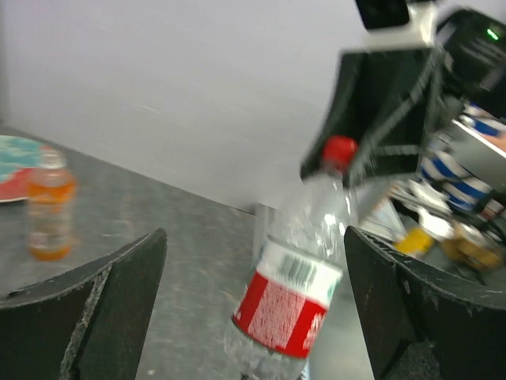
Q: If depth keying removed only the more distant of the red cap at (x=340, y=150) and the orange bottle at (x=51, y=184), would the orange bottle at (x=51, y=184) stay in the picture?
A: no
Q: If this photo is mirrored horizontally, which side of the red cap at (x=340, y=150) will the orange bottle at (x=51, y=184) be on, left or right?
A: right
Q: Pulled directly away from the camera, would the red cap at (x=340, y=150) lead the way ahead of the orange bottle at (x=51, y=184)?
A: no
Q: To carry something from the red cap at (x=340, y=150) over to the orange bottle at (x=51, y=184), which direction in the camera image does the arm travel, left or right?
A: left
